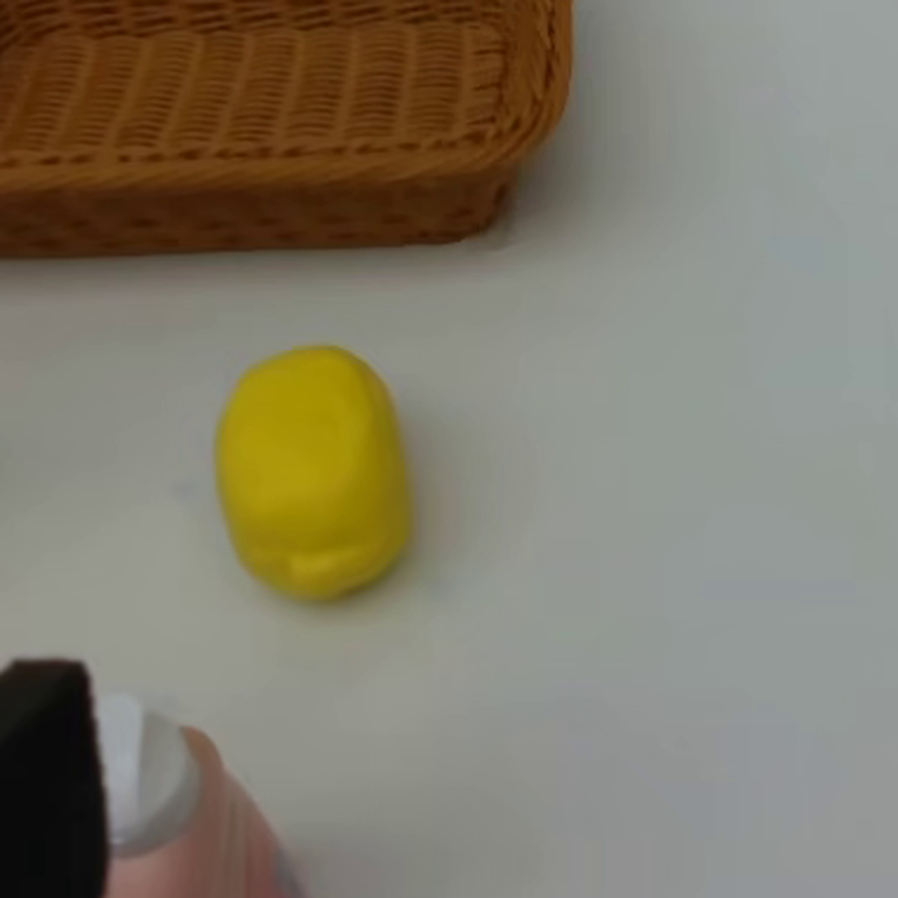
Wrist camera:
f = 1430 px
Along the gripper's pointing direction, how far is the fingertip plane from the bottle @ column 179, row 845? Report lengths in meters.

about 0.139 meters

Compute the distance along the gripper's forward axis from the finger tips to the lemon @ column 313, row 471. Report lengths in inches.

about 10.5 inches

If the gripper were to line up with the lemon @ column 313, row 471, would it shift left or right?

left

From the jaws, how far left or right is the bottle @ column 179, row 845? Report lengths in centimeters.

7.7 centimeters left

